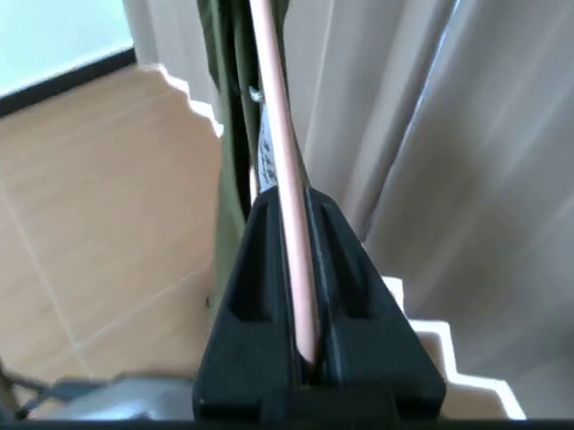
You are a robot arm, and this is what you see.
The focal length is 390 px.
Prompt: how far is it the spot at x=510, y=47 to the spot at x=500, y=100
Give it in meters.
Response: Roughly 0.080 meters

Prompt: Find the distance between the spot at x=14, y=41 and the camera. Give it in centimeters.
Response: Roughly 147.2 centimeters

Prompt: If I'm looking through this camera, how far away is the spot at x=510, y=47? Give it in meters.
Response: Roughly 0.578 meters

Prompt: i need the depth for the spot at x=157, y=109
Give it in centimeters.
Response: Roughly 162.2 centimeters

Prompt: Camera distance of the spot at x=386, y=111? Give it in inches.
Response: Roughly 29.4 inches

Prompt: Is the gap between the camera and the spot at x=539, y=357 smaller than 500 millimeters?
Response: No

